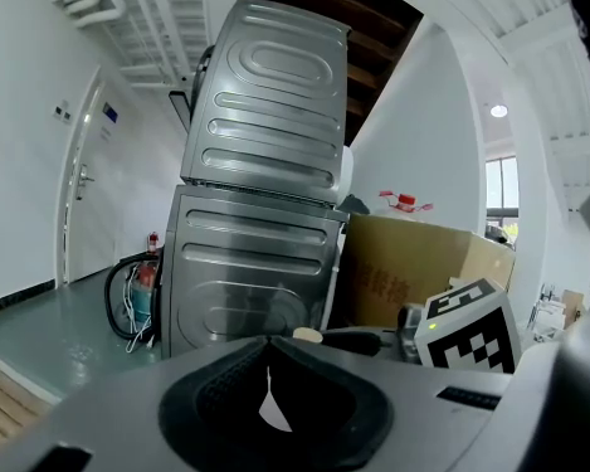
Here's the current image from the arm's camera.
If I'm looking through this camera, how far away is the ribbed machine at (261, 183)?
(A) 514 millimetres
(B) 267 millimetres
(A) 514 millimetres
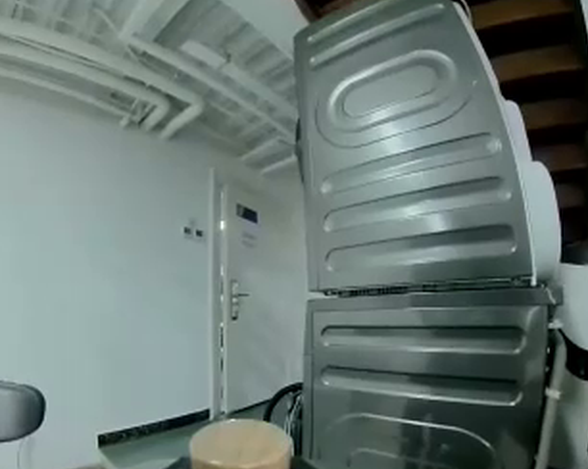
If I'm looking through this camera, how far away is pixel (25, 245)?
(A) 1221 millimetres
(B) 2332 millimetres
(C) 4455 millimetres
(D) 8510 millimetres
(A) 1221 millimetres
